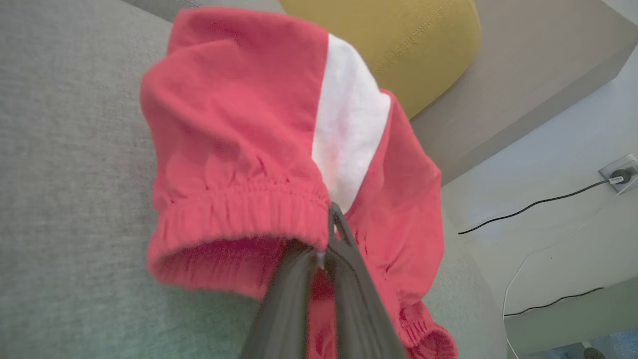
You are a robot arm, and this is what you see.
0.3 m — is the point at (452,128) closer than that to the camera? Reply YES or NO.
NO
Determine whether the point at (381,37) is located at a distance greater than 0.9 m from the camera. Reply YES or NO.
NO
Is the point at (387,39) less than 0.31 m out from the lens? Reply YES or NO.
NO
